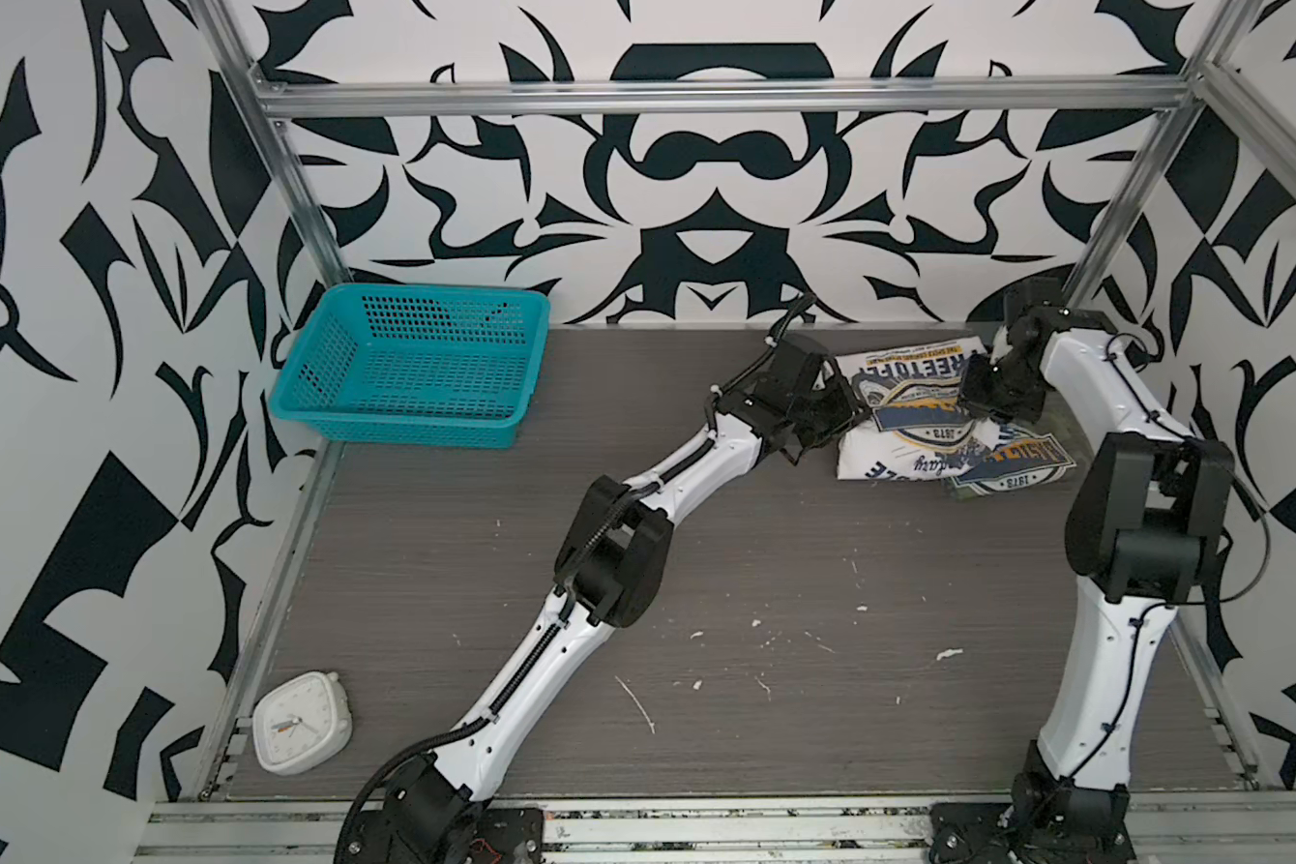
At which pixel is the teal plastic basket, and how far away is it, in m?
(421, 365), 1.184 m
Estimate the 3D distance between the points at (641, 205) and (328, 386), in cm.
54.8
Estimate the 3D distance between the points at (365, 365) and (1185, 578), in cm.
109.8
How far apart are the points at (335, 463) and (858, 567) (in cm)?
77.9
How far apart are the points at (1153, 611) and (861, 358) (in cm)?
55.4
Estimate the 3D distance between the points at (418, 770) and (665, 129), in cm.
81.8
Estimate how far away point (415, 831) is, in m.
0.646
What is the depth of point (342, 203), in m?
1.093
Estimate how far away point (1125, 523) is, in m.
0.583
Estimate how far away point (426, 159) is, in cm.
104.0
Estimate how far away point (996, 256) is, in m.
1.182
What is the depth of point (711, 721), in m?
0.841
